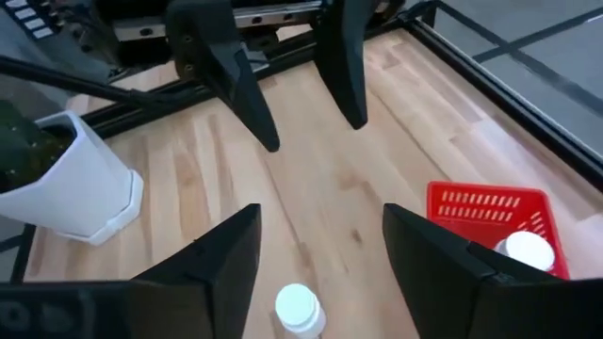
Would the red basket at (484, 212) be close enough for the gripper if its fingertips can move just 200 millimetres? nope
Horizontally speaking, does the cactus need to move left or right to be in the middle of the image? right
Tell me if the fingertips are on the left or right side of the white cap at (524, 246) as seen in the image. left
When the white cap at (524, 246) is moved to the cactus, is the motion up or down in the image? up
